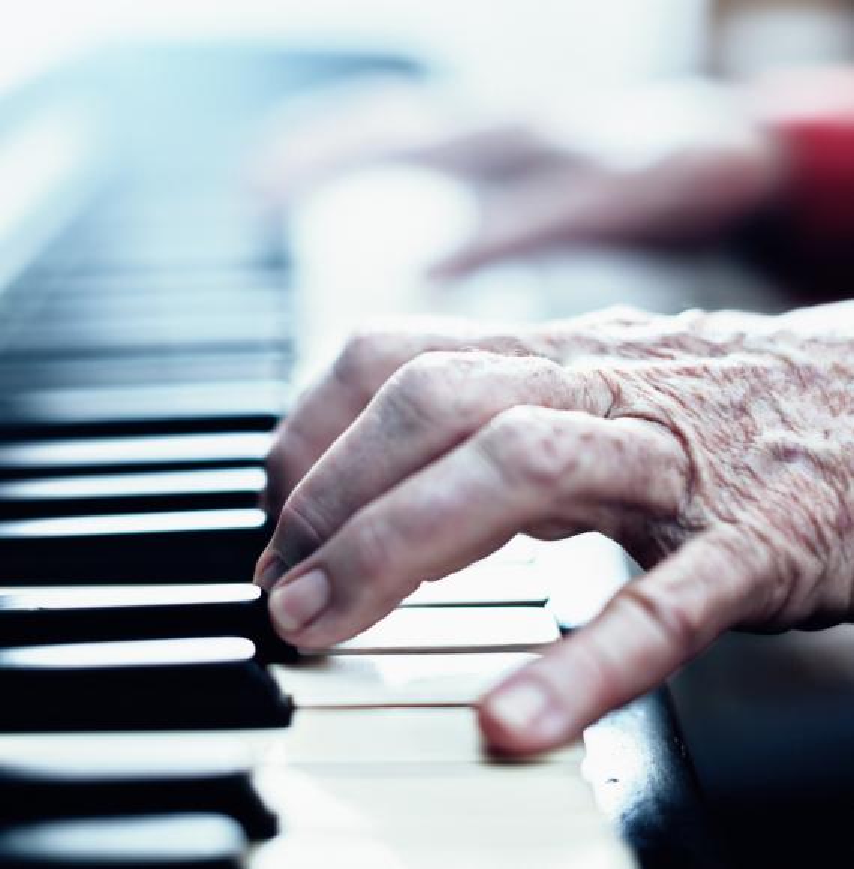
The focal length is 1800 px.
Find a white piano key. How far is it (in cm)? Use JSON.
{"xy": [390, 737], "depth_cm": 29.6}
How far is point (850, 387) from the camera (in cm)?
35.4
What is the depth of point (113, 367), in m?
0.440
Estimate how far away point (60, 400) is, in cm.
41.6
